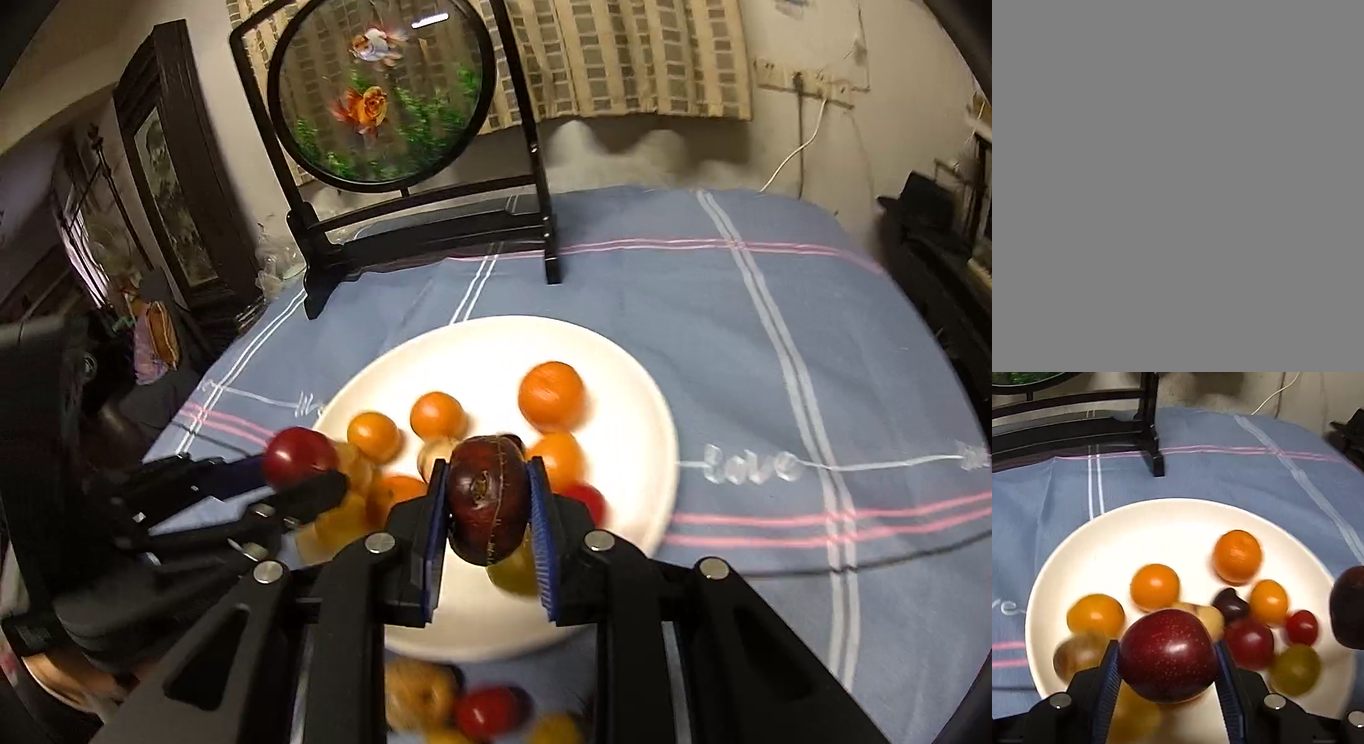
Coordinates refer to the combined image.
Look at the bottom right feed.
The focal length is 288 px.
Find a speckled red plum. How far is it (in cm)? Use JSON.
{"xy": [1166, 654], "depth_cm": 9.4}
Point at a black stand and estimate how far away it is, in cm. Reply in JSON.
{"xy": [1036, 431], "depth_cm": 34.6}
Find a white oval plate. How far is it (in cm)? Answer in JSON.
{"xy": [1068, 567], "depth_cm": 22.8}
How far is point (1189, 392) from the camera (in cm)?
91.8
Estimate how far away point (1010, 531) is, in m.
0.274
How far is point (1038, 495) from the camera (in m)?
0.318
